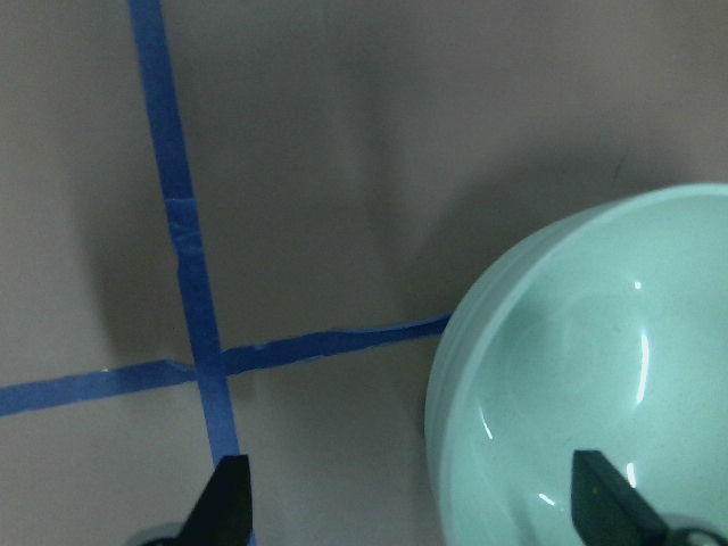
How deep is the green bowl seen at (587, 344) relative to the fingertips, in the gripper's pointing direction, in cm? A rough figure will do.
That'd be 5 cm.
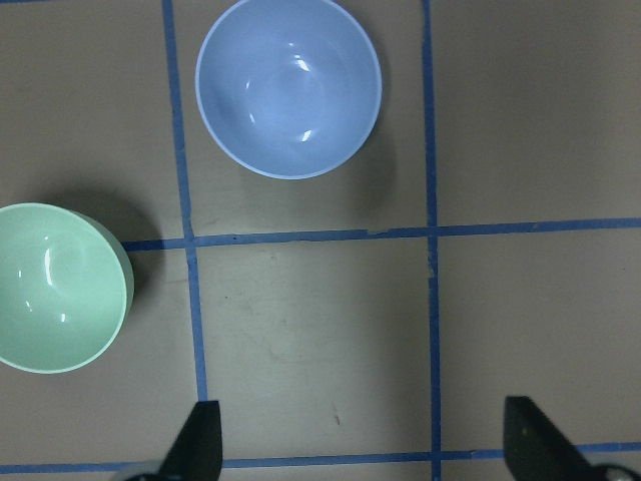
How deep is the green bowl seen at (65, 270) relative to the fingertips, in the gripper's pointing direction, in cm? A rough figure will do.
That'd be 30 cm.
